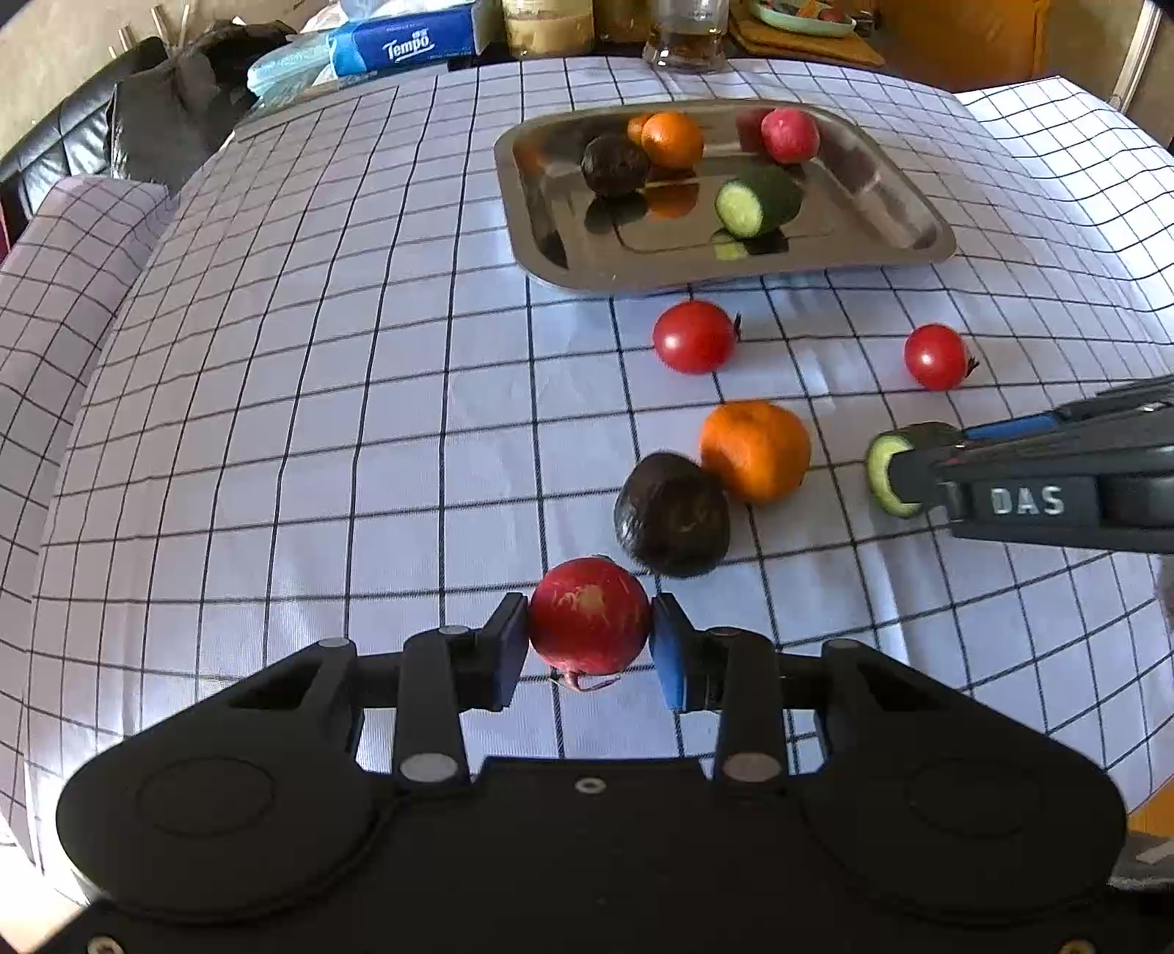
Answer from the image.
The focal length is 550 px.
Q1. For a 50 millimetres opening, is the red radish narrow enough? Yes or no?
A1. yes

Q2. Which one's nearer, the red radish or the checked tablecloth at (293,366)?
A2. the red radish

Q3. what is distance of the blue tissue pack to the camera
A3. 396 millimetres

